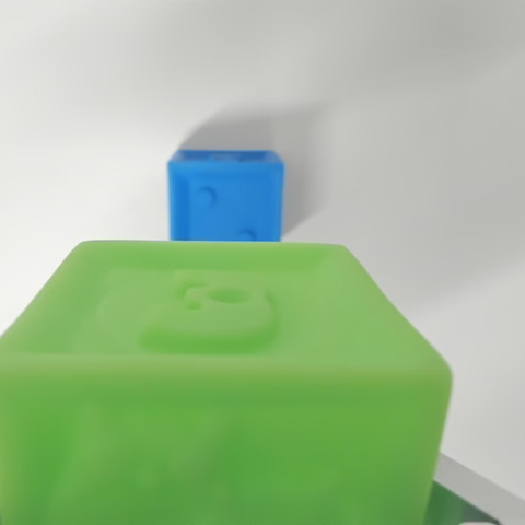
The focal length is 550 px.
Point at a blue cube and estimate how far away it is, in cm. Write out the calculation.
Pixel: (225, 194)
Edges: (170, 195), (281, 195)
Size in the image = 281 − 170 = 111 px
Real size ≈ 5.2 cm
Distance from the camera = focal length × real size / size in the image = 550 × 5.2 / 111 = 25.8 cm
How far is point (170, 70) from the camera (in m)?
0.290
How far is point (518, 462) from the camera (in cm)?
35.9
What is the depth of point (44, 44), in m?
0.287
